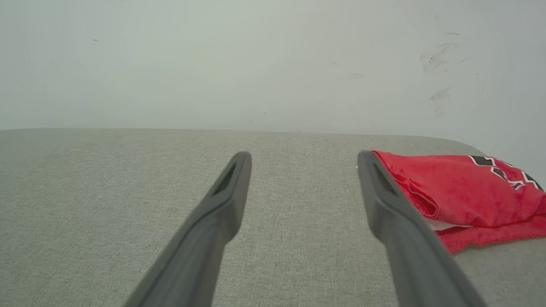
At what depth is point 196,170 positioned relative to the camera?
40.2cm

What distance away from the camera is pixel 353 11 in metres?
0.580

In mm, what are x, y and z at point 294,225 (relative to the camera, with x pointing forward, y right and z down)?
(292, 23, 76)

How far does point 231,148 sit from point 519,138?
0.774 m

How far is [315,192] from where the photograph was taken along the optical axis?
342 mm

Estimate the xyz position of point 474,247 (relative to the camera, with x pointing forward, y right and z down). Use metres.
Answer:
(0.253, 0.202, 0.095)

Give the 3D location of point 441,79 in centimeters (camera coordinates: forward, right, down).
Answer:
(62.3, 41.7, -18.4)

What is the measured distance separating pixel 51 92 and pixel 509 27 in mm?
1174

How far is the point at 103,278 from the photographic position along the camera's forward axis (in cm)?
25.4

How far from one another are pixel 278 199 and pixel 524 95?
725mm

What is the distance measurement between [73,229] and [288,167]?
0.847 ft

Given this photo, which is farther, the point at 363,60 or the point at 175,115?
the point at 175,115

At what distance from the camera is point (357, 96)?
2.194 feet

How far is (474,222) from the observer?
10.10 inches

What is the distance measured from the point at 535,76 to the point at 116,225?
90.9cm

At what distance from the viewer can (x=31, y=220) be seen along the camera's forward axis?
0.322 m

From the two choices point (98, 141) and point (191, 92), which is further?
point (191, 92)

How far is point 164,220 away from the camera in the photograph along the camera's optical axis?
312 mm

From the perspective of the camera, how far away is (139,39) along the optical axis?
67.3 cm

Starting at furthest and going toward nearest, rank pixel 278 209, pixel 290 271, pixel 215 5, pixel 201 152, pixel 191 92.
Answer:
pixel 191 92
pixel 215 5
pixel 201 152
pixel 278 209
pixel 290 271

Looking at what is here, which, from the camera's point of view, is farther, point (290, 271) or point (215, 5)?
point (215, 5)

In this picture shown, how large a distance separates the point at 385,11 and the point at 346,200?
47.8 cm

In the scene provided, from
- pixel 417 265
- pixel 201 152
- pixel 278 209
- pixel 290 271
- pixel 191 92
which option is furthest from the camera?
pixel 191 92
